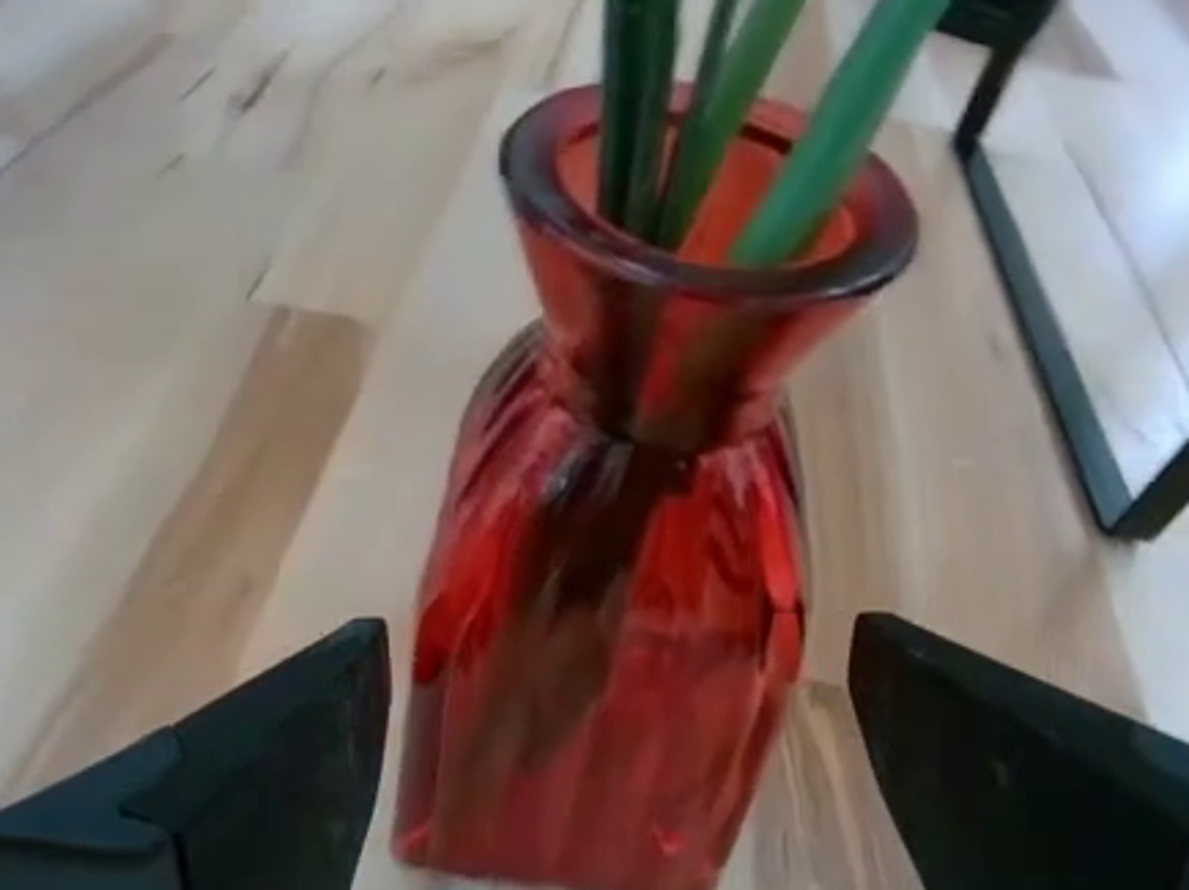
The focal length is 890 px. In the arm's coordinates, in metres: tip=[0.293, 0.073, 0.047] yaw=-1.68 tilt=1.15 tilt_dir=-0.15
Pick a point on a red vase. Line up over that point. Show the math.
Red vase: pixel (612, 590)
Going straight down, the gripper lands at: (630, 655)
Offset right in the image ≈ -0.005 m
Offset up in the image ≈ -0.004 m
Image right, in the arm's axes = (cos(yaw), sin(yaw)) = (cos(-1.68), sin(-1.68)) = (-0.109, -0.994)
Image up, in the arm's axes = (-sin(yaw), cos(yaw)) = (0.994, -0.109)
Move = offset right × image right + offset up × image up = -0.005 × (-0.109, -0.994) + (-0.004) × (0.994, -0.109) = (-0.003, 0.005) m
Goal = tip + move = (0.293, 0.073) + (-0.003, 0.005) = (0.290, 0.078) m
Length of the move = √((-0.003)² + 0.005²) = 0.006 m
Lined up before moving (within 0.02 m)? 0.006 < 0.02, so yes
